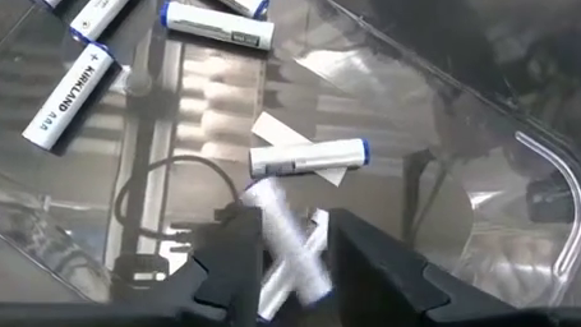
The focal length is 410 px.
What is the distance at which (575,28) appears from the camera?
0.188 metres

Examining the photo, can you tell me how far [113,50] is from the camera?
0.515ft

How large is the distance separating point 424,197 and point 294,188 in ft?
0.167

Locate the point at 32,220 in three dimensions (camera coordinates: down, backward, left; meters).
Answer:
(0.021, -0.143, 0.094)

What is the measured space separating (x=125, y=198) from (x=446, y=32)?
5.81 inches

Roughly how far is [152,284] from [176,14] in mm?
102

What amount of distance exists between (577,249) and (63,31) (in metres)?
0.219

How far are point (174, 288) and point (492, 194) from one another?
0.143 m

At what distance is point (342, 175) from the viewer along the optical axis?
0.162 m

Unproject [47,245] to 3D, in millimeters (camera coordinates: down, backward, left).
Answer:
(30, -143, 88)

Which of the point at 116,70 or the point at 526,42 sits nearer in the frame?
the point at 116,70

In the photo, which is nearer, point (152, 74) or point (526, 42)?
point (152, 74)

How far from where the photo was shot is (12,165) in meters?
0.145

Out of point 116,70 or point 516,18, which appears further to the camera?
point 516,18

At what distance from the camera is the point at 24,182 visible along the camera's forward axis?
0.145 metres

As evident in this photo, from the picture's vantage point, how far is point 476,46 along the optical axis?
18.0cm

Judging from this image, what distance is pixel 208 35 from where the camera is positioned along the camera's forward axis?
16.2 cm

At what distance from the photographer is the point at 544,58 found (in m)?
0.183

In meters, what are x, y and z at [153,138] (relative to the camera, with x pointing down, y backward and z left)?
(-0.009, -0.154, 0.052)

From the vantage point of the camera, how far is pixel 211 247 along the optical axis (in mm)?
79

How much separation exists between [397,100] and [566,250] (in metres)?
0.087
